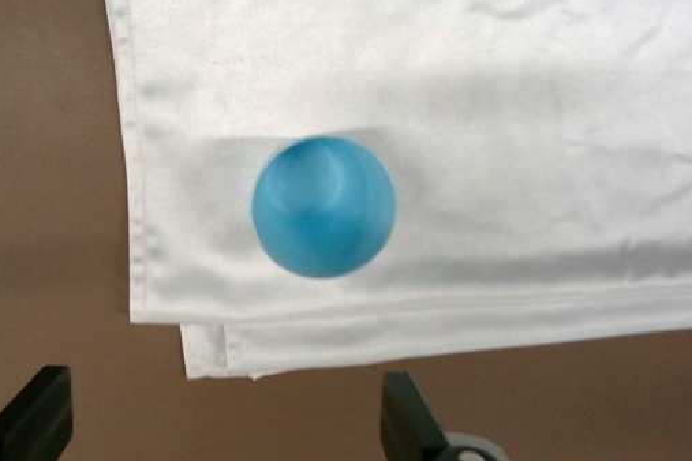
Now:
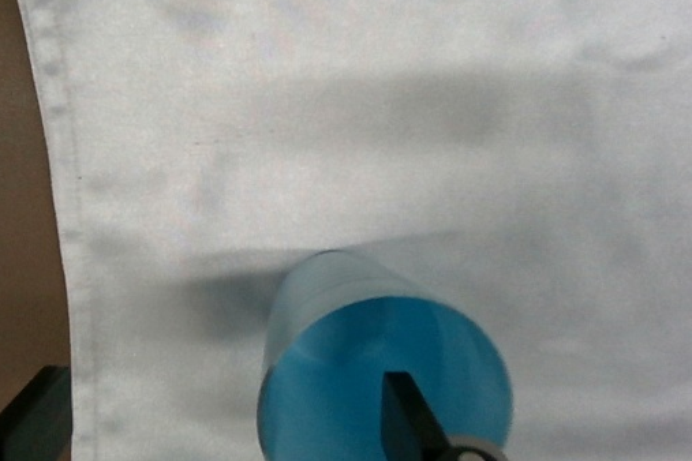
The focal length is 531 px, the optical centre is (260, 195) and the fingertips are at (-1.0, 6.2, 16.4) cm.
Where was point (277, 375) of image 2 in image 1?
[267, 223]
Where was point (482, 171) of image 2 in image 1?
[404, 85]
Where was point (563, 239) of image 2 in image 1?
[460, 134]
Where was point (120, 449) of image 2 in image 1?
[162, 267]
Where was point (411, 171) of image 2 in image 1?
[356, 84]
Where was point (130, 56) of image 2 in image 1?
[170, 5]
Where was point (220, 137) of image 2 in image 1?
[229, 59]
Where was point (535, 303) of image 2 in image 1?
[439, 178]
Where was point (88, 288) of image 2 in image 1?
[140, 162]
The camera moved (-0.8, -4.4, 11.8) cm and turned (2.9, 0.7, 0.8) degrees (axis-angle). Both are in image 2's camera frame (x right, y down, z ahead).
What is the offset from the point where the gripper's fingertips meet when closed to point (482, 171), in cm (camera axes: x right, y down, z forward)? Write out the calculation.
In image 1: (404, 85)
Lens distortion: small
With the camera's turn undone = (404, 85) rotated by (-2.9, -0.7, -0.8) degrees = (394, 111)
Disparity in x = 394 − 482 = -88 px
Pixels from centre = 394 − 260 = 134 px
Depth = (focal length × move right − pixels from centre × move ahead) ÷ disparity = (531 × (-0.8) − 134 × 11.8) ÷ (-88) = (-424.8 − 1581.2) ÷ (-88) = -2006 ÷ (-88) = 22.8 cm
Right of the camera = (x − centre x) × depth ÷ focal length = (482 − 260) × 22.8 ÷ 531 = 9.5 cm
Down from the camera = (y − centre y) × depth ÷ focal length = (171 − 195) × 22.8 ÷ 531 = -1.0 cm
Offset = (right, down, depth) − fingertips = (9.5, -1.0, 22.8) − (-1.0, 6.2, 16.4) = (10.5, -7.2, 6.4) cm
Between the fingers? no
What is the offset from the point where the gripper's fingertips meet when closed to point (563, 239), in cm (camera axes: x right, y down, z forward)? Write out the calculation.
In image 1: (460, 134)
Lens distortion: small
With the camera's turn undone = (460, 134) rotated by (-2.9, -0.7, -0.8) degrees = (451, 159)
Disparity in x = 451 − 563 = -112 px
Pixels from centre = 451 − 260 = 191 px
Depth = (focal length × move right − pixels from centre × move ahead) ÷ disparity = (531 × (-0.8) − 191 × 11.8) ÷ (-112) = (-424.8 − 2253.8) ÷ (-112) = -2678.6 ÷ (-112) = 23.9 cm
Right of the camera = (x − centre x) × depth ÷ focal length = (563 − 260) × 23.9 ÷ 531 = 13.6 cm
Down from the camera = (y − centre y) × depth ÷ focal length = (239 − 195) × 23.9 ÷ 531 = 2.0 cm
Offset = (right, down, depth) − fingertips = (13.6, 2.0, 23.9) − (-1.0, 6.2, 16.4) = (14.6, -4.2, 7.5) cm
Between the fingers? no
